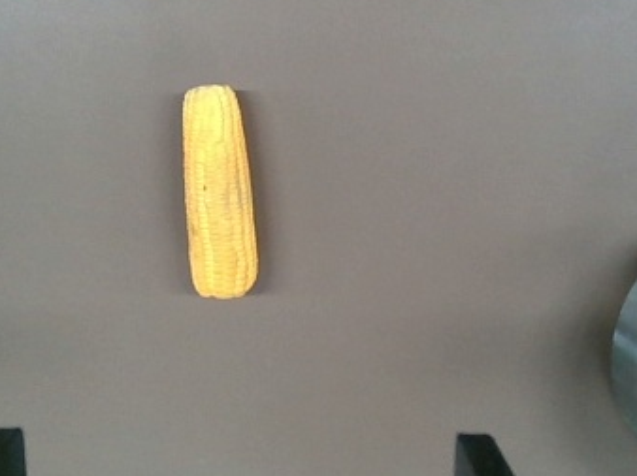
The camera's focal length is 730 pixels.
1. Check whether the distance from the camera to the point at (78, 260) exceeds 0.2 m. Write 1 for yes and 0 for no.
1
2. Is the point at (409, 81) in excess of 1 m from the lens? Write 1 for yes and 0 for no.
0
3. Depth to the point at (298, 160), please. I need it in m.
0.549 m
